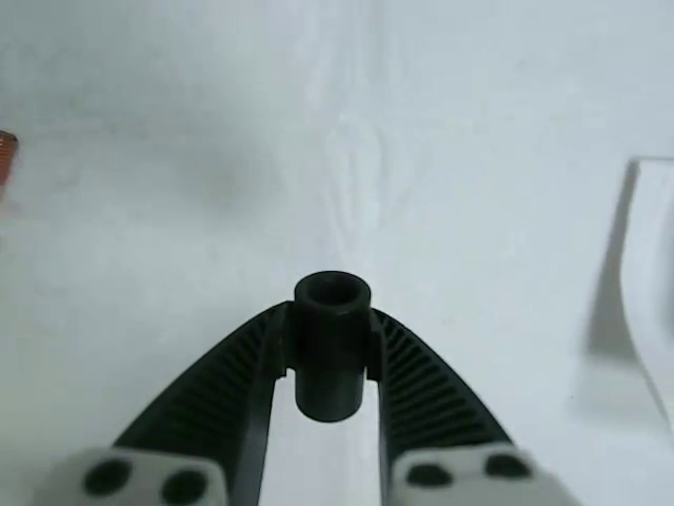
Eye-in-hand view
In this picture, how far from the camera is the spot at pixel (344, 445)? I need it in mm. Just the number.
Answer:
224
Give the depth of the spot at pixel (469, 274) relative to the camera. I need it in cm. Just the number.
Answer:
20.0
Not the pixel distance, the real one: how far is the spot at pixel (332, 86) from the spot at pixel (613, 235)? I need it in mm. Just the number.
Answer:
129
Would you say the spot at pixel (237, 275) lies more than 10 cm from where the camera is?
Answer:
Yes.
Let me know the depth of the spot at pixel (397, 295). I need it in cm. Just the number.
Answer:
20.3
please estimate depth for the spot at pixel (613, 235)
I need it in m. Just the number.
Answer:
0.196
